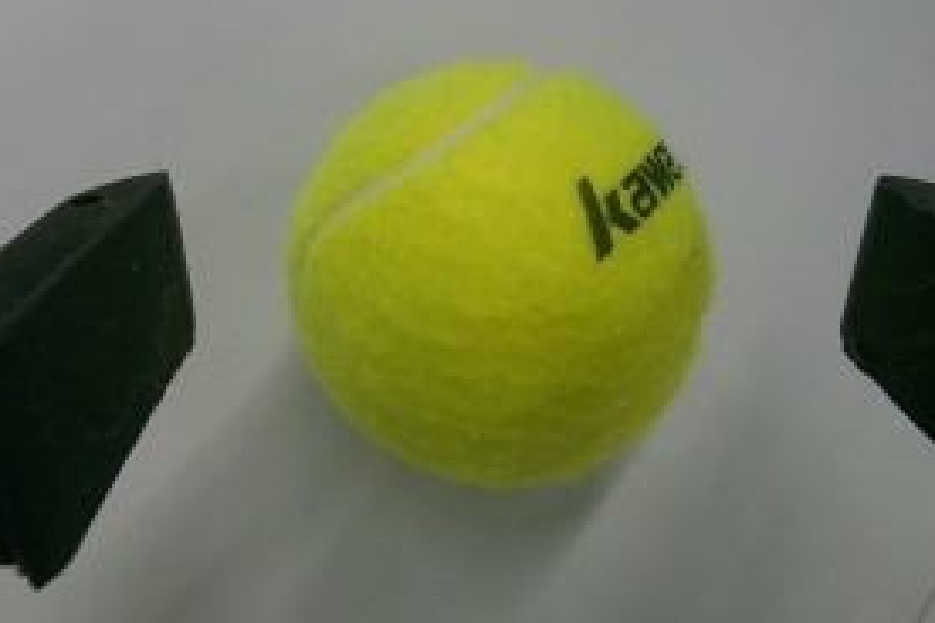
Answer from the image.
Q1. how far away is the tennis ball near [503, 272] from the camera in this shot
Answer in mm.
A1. 88 millimetres

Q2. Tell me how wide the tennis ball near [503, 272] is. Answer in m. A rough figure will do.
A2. 0.06 metres

